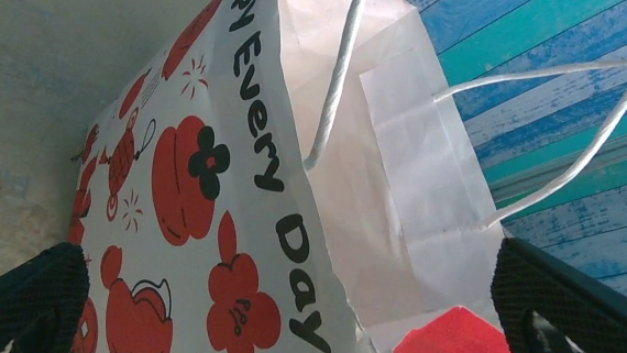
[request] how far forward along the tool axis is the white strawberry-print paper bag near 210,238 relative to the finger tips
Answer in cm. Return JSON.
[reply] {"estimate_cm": 6.2}
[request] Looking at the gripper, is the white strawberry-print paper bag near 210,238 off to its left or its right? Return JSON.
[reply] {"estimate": "left"}
